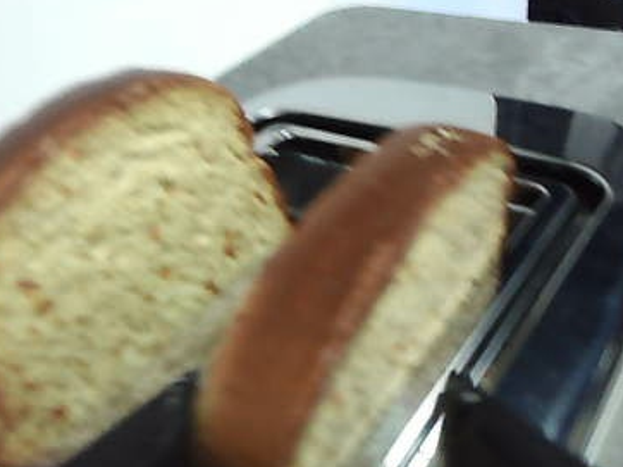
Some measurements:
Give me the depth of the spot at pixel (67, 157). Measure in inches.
7.0 inches

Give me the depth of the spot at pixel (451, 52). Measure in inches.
31.4 inches

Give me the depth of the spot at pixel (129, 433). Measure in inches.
4.2 inches

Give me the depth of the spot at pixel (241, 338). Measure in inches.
4.7 inches

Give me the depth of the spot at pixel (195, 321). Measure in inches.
7.8 inches

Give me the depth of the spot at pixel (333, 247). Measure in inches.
5.1 inches

